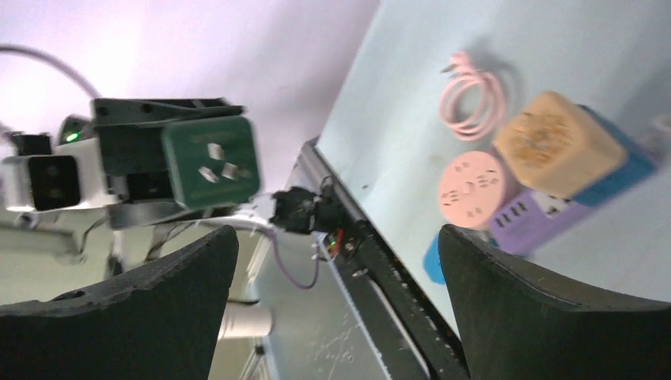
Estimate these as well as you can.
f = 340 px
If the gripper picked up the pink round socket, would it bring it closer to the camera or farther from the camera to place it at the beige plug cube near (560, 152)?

Closer

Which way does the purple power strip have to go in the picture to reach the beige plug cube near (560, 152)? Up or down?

Up

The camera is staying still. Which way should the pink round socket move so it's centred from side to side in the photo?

Left

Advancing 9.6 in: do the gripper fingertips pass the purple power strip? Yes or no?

Yes

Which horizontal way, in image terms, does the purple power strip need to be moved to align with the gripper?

Left

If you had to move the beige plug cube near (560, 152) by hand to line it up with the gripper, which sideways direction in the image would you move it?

Left

